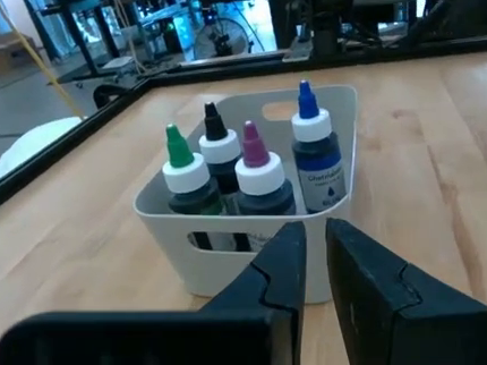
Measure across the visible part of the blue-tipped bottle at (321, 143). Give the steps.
Physical size ≈ 3.3 cm
Edge pixels: (294, 150), (338, 140)
Size in the image = √((338 - 294)² + (150 - 140)²) = 45 px
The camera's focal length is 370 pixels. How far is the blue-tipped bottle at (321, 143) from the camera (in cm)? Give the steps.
Distance from the camera = focal length · physical size / size in the image = 370 · 3.3 / 45 = 27.1 cm
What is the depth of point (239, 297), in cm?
6.2
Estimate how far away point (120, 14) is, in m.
3.900
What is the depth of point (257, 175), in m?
0.208
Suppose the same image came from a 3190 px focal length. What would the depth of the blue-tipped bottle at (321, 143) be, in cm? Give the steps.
Distance from the camera = focal length · physical size / size in the image = 3190 · 3.3 / 45 = 233.9 cm
